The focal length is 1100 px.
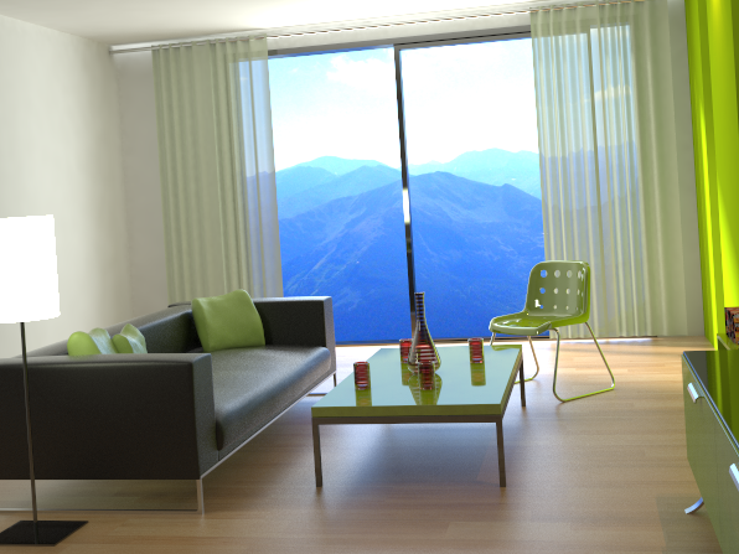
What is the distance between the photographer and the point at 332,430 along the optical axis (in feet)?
19.4

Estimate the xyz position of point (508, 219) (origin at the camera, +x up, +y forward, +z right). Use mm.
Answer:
(774, 14910, 1876)

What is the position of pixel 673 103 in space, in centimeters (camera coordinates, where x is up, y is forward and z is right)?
(133, 843, 232)

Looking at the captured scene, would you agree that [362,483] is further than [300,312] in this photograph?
No

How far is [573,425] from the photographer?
5.71 meters

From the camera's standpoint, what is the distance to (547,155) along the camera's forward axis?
8511 mm

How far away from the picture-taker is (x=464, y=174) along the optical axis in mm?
14950

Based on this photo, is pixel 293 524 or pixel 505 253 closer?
pixel 293 524

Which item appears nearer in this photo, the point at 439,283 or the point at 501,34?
the point at 501,34

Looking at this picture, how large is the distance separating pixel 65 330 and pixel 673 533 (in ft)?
17.7

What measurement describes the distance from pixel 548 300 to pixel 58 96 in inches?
158

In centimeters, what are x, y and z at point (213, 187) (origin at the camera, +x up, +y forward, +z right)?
(74, 904, -129)

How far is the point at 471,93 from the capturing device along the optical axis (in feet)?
48.7

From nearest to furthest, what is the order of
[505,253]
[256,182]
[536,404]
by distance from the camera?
[536,404] < [256,182] < [505,253]

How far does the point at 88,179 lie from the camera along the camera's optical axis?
340 inches

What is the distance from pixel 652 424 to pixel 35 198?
4.56m

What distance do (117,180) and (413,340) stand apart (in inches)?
179

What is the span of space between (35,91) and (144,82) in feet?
4.97

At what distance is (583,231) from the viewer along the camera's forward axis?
853 cm

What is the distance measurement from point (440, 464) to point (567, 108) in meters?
4.19

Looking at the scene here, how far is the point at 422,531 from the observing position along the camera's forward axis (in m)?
4.12

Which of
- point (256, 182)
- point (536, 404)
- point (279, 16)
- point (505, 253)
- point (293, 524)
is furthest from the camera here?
point (505, 253)

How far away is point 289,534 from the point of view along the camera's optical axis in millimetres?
4154
